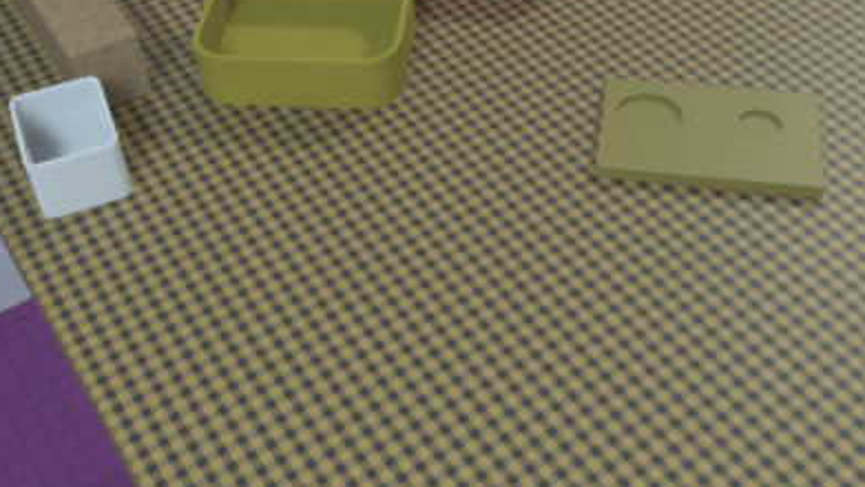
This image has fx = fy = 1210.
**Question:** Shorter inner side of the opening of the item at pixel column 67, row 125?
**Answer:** 5.2cm

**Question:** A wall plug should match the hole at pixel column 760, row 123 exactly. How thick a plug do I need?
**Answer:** 2.9cm

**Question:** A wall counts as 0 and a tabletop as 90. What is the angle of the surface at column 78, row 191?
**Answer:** 0°

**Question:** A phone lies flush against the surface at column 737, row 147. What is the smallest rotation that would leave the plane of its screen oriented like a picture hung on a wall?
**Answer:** 89°

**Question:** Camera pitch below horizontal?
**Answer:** 48°

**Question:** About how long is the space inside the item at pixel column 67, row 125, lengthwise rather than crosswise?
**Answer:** 6.8cm

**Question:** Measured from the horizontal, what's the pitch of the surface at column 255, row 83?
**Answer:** 90°

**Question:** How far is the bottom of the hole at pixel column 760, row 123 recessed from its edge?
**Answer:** 0.3cm

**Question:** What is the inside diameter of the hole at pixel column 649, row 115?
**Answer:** 4.5cm

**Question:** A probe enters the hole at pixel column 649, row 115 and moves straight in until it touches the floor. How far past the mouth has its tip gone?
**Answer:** 0.4cm

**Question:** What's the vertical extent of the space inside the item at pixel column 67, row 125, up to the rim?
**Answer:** 4.3cm

